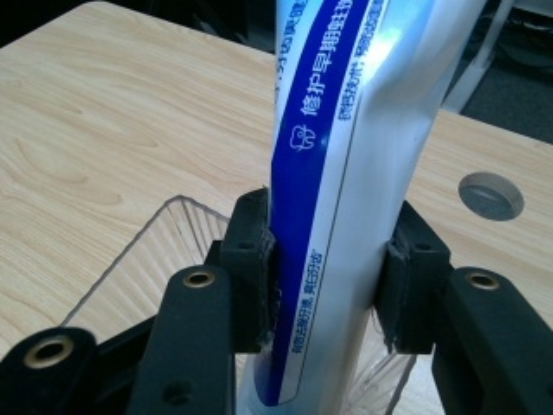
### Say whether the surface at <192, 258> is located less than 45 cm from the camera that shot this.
Yep.

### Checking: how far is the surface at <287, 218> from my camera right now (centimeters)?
Approximately 8.1 cm.

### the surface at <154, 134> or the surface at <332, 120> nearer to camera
The surface at <332, 120>.

